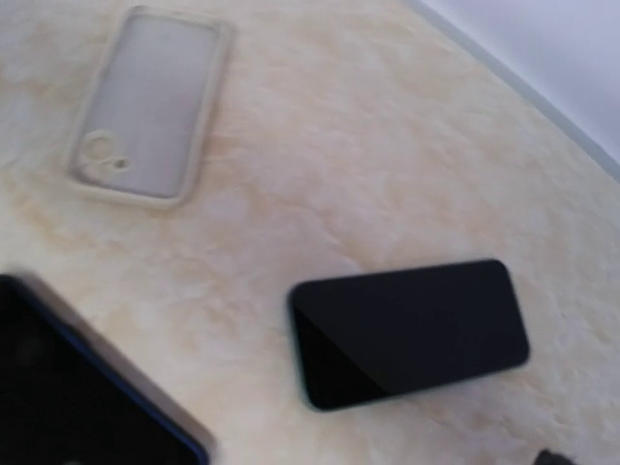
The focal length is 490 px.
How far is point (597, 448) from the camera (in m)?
0.28
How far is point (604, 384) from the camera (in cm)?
29.5
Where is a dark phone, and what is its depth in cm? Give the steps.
Pixel: (386, 334)
Opposite edges: (397, 271), (420, 390)
Apparent size = sqrt((420 - 397)**2 + (390 - 271)**2) = 121 px
Physical size ~ 6.9 cm
Depth = focal length * physical size / apparent size = 490 * 6.9 / 121 = 27.9 cm
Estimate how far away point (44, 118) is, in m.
0.28
